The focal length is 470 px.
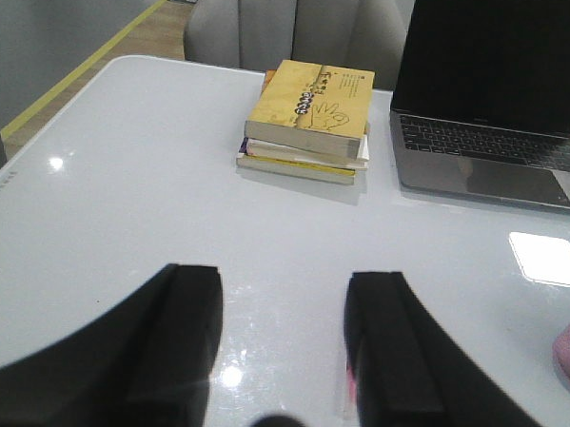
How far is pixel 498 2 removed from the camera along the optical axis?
2.176 ft

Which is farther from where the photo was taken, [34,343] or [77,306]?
[77,306]

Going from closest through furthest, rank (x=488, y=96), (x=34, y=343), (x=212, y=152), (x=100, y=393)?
(x=100, y=393) → (x=34, y=343) → (x=212, y=152) → (x=488, y=96)

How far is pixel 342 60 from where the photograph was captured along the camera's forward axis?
106.6 cm

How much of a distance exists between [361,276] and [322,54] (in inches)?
40.90

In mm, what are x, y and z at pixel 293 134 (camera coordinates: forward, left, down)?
(573, -11, -98)

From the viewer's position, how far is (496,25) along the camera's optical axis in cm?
67.8

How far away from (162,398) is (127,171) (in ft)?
1.75

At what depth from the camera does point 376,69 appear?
100.5 centimetres

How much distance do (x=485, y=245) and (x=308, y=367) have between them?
0.27 m

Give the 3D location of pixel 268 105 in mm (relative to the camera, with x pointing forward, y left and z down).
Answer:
(610, 21, -143)

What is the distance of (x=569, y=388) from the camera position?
406mm

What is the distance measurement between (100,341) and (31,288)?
403 millimetres

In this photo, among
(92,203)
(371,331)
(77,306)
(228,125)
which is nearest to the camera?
(371,331)

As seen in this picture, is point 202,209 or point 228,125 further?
point 228,125

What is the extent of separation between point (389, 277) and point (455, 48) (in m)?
0.69

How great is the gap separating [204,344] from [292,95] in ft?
1.91

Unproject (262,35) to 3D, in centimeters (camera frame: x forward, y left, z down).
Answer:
(104.9, 5.2, -40.5)

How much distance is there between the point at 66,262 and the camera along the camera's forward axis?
0.45 metres

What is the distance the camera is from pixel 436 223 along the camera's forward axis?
0.56 metres

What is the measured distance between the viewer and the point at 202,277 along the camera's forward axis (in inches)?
4.31

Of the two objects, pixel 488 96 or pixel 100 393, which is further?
pixel 488 96

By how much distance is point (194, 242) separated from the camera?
19.37 inches
